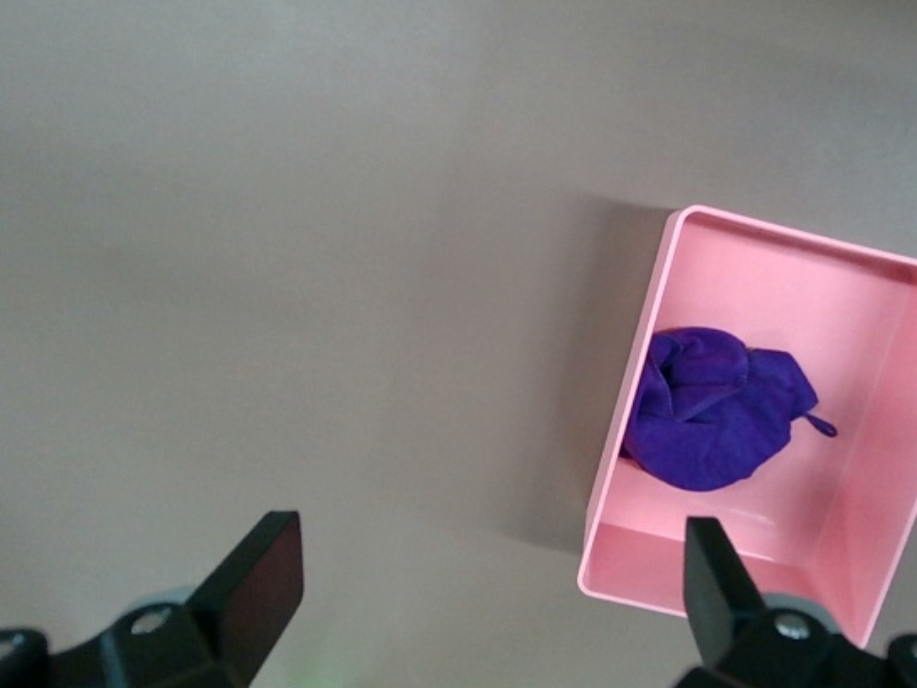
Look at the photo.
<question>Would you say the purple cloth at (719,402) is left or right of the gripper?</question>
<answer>right</answer>
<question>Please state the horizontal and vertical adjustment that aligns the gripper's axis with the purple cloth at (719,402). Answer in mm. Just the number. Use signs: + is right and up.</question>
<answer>(162, -77)</answer>
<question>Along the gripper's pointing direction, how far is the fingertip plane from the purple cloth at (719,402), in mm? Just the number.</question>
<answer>374</answer>
